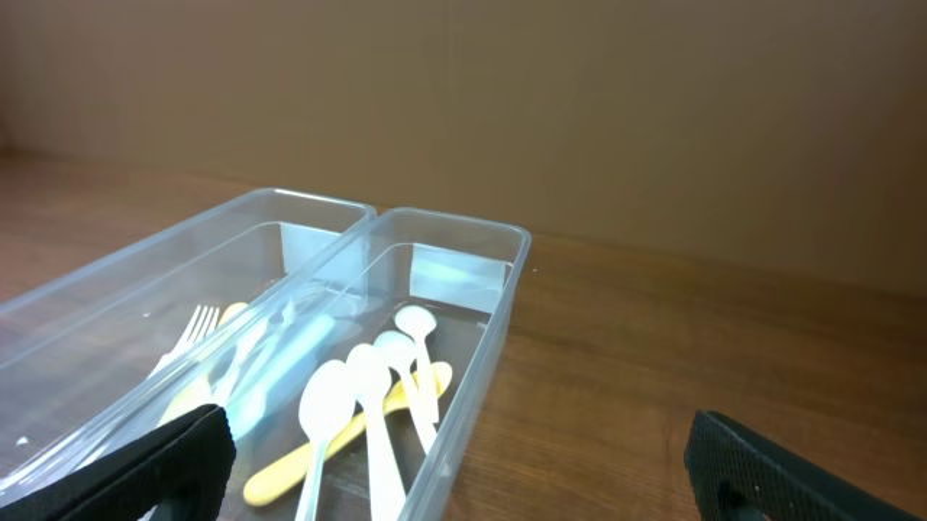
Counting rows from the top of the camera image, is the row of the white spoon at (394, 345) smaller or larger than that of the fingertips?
smaller

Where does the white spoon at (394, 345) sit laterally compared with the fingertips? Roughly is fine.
5 centimetres to the left

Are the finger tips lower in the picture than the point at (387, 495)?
no

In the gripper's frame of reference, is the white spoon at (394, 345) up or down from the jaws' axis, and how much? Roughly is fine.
15 centimetres down

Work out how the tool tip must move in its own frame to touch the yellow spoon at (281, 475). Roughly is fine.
10 centimetres to the left, 16 centimetres down and 12 centimetres forward

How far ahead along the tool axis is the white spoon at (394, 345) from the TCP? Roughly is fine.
~25 centimetres

